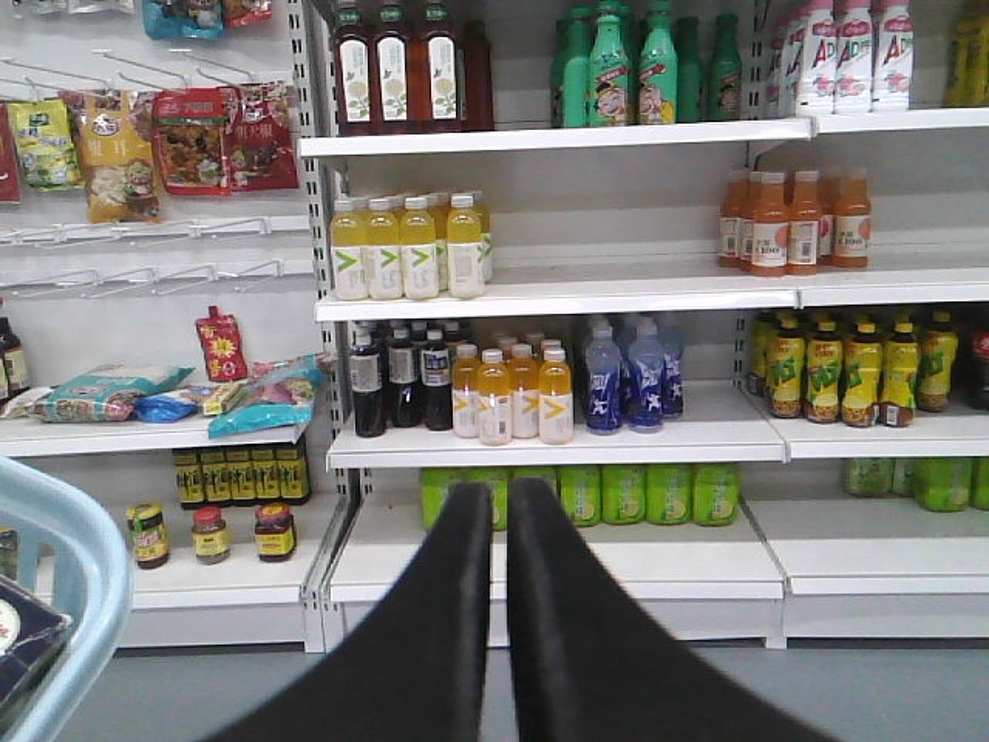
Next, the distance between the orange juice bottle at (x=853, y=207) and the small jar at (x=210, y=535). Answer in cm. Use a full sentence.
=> From the orange juice bottle at (x=853, y=207) to the small jar at (x=210, y=535) it is 145.0 cm.
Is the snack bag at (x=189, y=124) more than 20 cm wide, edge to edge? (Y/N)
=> N
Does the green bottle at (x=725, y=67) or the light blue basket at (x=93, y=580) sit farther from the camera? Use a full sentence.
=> Comparing the green bottle at (x=725, y=67) with the light blue basket at (x=93, y=580), the object at greater depth is the green bottle.
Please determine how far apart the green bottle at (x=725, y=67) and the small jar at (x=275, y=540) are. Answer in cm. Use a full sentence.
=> Measured point to point, the green bottle at (x=725, y=67) and the small jar at (x=275, y=540) are 131.1 cm apart.
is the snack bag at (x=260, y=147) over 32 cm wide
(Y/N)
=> N
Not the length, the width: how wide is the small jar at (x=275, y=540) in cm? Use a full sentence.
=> To grasp the small jar at (x=275, y=540), the gripper must open about 7.6 cm.
